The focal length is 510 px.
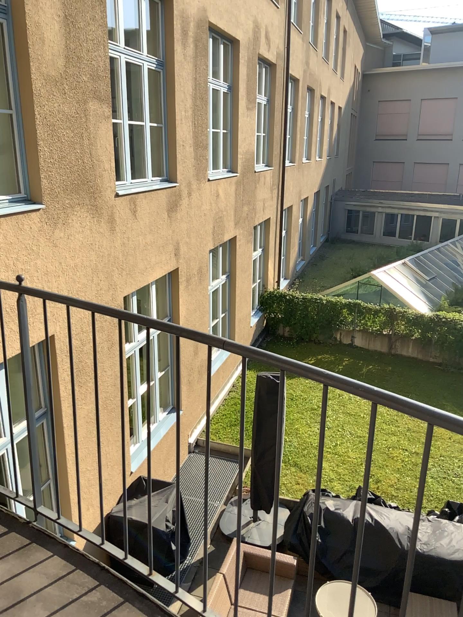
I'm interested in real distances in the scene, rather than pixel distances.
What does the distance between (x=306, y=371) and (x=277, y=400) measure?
0.58ft

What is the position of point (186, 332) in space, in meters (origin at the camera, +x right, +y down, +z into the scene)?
(-0.14, 0.08, 1.53)

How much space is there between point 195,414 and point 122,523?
664 mm

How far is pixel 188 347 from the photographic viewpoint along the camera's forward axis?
1511mm

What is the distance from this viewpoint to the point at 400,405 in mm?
1025

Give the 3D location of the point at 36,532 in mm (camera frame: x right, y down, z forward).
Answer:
(-799, 921, 2088)

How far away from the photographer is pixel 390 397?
1062mm

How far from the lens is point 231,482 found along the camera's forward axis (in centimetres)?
150

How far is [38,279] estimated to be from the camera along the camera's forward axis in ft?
16.2

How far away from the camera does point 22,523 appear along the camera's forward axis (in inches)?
84.2

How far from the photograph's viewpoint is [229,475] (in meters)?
1.50

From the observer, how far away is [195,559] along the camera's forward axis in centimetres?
167

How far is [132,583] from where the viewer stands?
6.07 feet

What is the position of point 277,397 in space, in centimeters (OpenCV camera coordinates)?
(12, 24, 135)
